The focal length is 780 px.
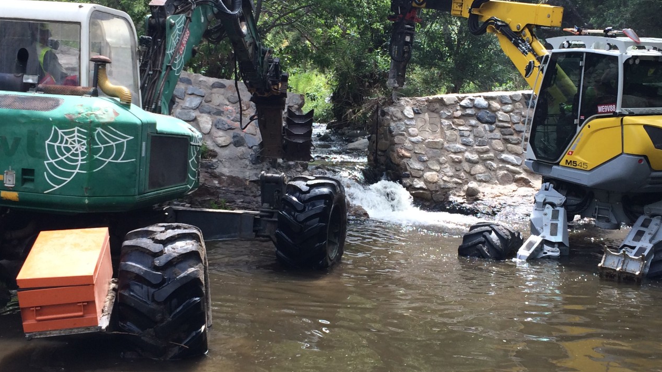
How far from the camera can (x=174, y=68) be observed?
787cm

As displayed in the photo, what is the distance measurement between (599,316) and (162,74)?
471 cm

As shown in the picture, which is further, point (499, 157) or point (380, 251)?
point (499, 157)

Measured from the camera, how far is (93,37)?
6.17m

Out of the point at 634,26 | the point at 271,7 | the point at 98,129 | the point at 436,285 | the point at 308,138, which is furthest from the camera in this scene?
the point at 634,26

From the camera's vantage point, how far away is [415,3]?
1241cm

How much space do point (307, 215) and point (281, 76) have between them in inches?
157

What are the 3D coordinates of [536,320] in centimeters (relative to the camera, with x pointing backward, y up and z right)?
(-682, -117, 179)

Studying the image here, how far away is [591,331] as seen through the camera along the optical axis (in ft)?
21.4

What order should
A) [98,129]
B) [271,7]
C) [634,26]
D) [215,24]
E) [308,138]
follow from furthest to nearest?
[634,26] > [271,7] > [308,138] > [215,24] > [98,129]

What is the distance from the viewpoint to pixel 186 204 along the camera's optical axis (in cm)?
1152

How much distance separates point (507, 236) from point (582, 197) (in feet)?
4.23

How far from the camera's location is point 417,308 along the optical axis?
7097 millimetres

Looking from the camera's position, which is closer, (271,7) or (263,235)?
(263,235)

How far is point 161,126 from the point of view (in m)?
6.15

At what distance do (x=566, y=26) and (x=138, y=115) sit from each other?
22.6 meters

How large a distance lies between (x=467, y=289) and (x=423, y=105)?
24.4 feet

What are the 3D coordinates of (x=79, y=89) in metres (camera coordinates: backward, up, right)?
(-5.77, 0.71, -1.84)

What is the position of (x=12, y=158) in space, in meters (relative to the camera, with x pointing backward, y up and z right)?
(-5.38, 0.19, -2.16)

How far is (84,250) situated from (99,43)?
2.11 m

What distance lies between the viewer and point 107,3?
18.7 m

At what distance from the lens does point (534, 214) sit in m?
10.3
